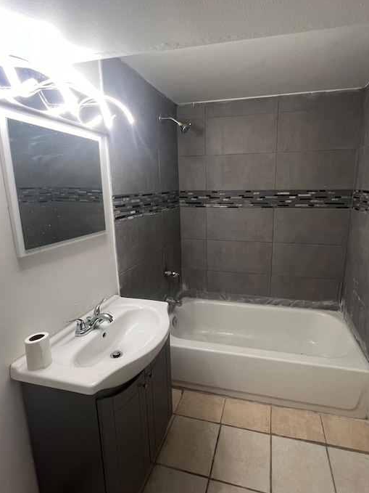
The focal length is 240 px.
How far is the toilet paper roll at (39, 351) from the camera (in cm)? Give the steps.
Edges: (38, 332), (38, 370)
Real size ≈ 13.5 cm
Size in the image = 370 - 332 = 38 px
Distance from the camera = focal length * real size / size in the image = 240 * 13.5 / 38 = 85.3 cm
